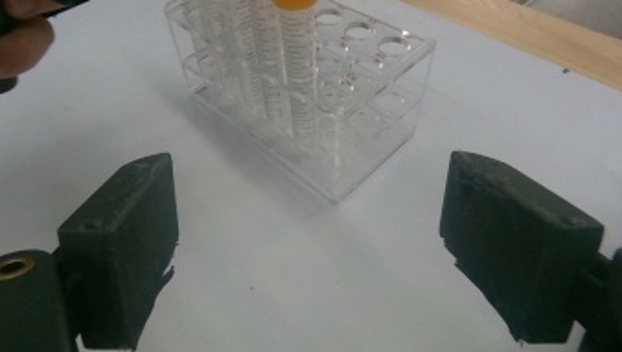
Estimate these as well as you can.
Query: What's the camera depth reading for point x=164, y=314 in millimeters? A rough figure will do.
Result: 203 millimeters or so.
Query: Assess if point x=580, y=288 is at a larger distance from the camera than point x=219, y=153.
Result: No
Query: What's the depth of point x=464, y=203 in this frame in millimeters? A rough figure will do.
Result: The camera is 96 millimeters from point x=464, y=203.
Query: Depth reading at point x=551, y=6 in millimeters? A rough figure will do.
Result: That's 1678 millimeters.
